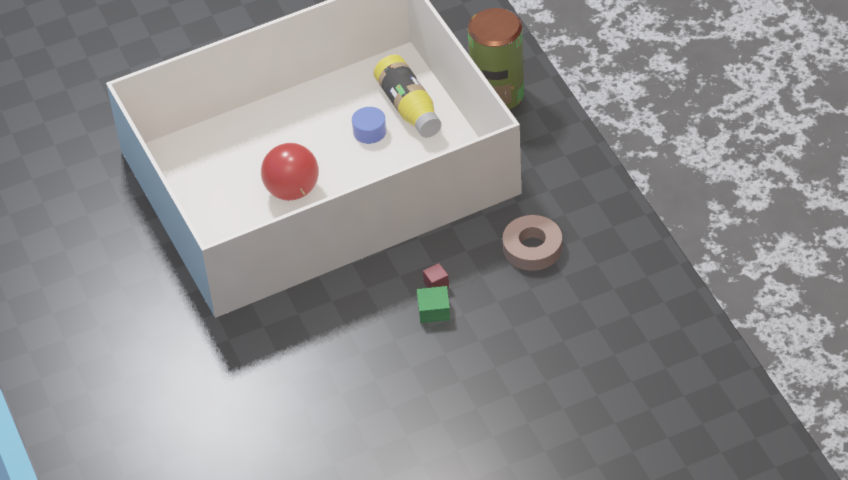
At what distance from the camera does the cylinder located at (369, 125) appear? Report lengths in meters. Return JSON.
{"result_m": 2.85}
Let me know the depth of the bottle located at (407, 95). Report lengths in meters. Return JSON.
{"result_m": 2.86}
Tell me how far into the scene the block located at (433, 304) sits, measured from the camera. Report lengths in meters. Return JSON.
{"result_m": 2.67}
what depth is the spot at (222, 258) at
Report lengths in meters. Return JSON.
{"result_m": 2.63}
